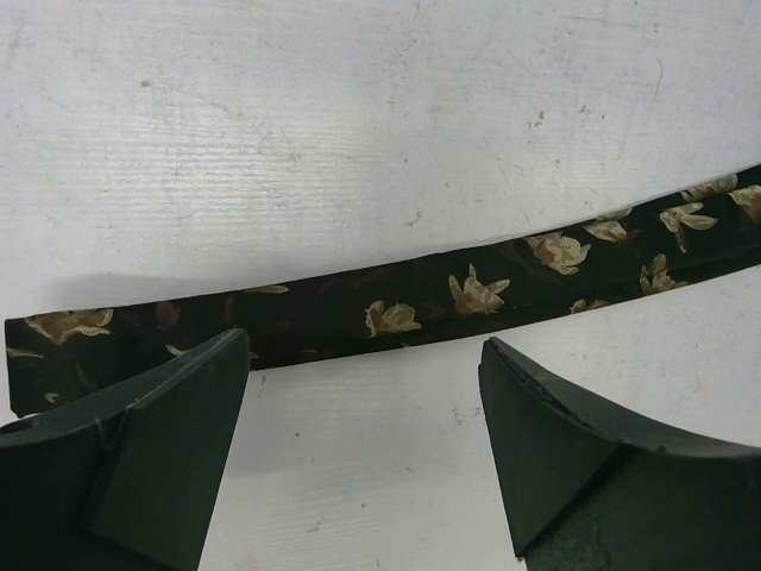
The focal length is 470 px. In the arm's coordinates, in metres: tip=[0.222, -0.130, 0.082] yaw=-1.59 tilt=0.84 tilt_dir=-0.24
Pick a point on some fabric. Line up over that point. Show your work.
Fabric: pixel (696, 234)
Going straight down, the gripper lands at: (335, 317)
Error right in the image ≈ 0.191 m
Error up in the image ≈ 0.041 m
Image right, in the arm's axes = (cos(yaw), sin(yaw)) = (cos(-1.59), sin(-1.59)) = (-0.019, -1.000)
Image up, in the arm's axes = (-sin(yaw), cos(yaw)) = (1.000, -0.019)
Move = error right × image right + error up × image up = 0.191 × (-0.019, -1.000) + 0.041 × (1.000, -0.019) = (0.037, -0.192) m
Target = tip + move = (0.222, -0.130) + (0.037, -0.192) = (0.259, -0.322) m
Distance to move = √(0.037² + (-0.192)²) = 0.196 m
Already lined up (within 0.02 m)? 0.196 ≥ 0.02, so no
